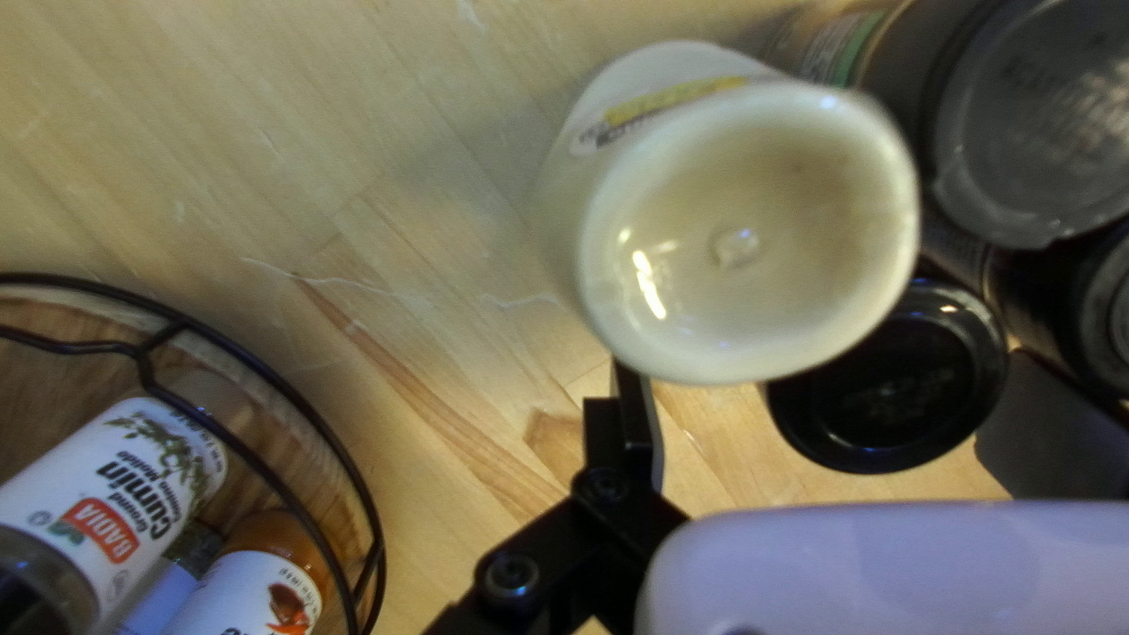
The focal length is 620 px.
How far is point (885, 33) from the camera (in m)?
0.112
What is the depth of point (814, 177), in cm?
7.7
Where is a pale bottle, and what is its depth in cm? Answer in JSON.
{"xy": [748, 234], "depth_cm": 8.0}
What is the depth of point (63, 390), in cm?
22.6
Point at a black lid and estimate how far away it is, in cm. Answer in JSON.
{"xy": [888, 383], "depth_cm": 11.8}
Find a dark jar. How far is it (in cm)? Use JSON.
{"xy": [1046, 130], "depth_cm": 9.2}
